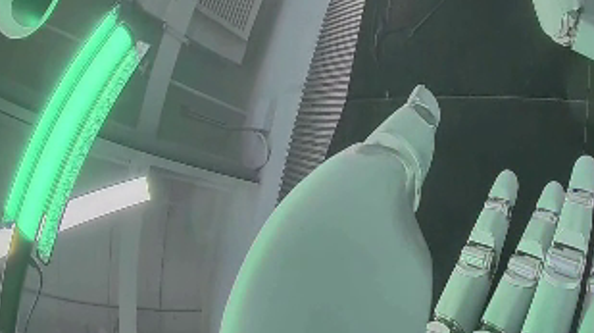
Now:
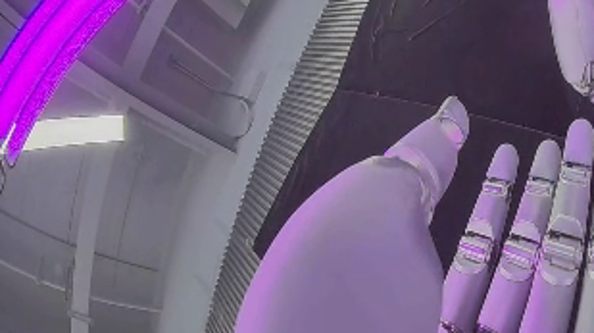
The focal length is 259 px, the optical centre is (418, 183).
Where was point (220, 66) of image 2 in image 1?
[231, 104]
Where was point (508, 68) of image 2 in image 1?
[512, 42]
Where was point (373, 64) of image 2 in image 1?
[379, 68]
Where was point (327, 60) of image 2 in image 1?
[334, 73]
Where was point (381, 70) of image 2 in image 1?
[387, 72]
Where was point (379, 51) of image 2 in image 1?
[383, 53]
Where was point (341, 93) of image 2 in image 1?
[351, 103]
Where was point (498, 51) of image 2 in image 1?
[500, 26]
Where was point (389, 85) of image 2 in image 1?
[397, 85]
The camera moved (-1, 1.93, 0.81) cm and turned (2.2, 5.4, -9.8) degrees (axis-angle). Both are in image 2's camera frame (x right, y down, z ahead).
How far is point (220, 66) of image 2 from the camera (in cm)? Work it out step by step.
Same point in image 1: (231, 104)
Lens distortion: too large to triangulate
Estimated depth ≈ 151.6 cm
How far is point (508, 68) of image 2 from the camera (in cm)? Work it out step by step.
Same point in image 1: (512, 42)
Lens distortion: too large to triangulate
Estimated depth ≈ 80.7 cm
